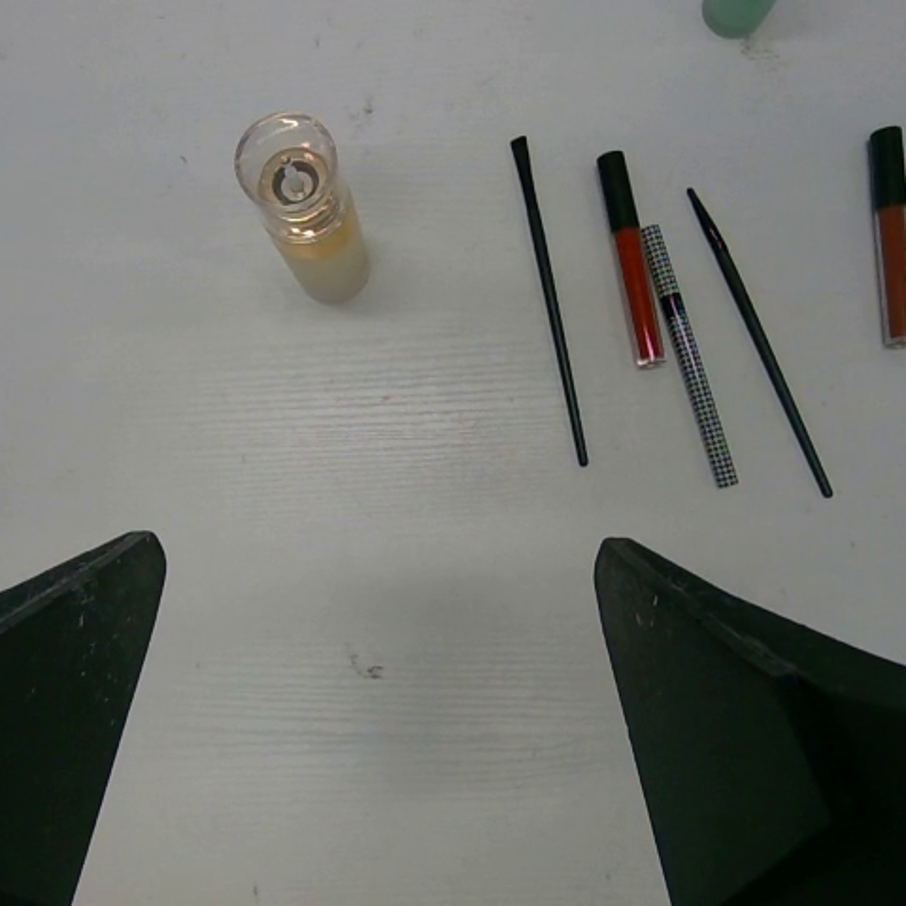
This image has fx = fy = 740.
Query: To pass between the beige bottle at 285,161 and the black stick at 520,142 without going around either, which side of the black stick at 520,142 should the fingers skim past, right or left?
Result: left
Query: Would sliding the black stick at 520,142 leftward in the image start closing the horizontal gap to the beige bottle at 285,161?
Result: yes
